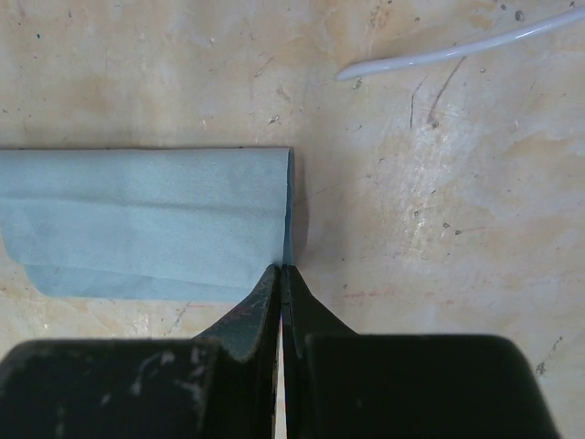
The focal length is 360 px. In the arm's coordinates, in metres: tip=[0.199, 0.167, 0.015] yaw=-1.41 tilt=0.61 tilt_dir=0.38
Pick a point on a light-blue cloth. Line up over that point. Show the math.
Light-blue cloth: at (179, 224)
Spot straight below the gripper: (285, 266)
Gap right in the image: about -0.045 m
Gap up in the image: about 0.017 m
Image right, in the arm's axes = (cos(yaw), sin(yaw)) = (cos(-1.41), sin(-1.41)) = (0.160, -0.987)
Image up, in the arm's axes = (-sin(yaw), cos(yaw)) = (0.987, 0.160)
Move = gap right * image right + gap up * image up = -0.045 * (0.160, -0.987) + 0.017 * (0.987, 0.160) = (0.010, 0.047) m
Goal = tip + move = (0.199, 0.167) + (0.010, 0.047) = (0.209, 0.214) m
Length of the move = sqrt(0.010^2 + 0.047^2) = 0.048 m
Lined up before the move (within 0.02 m)? 0.048 >= 0.02, so no
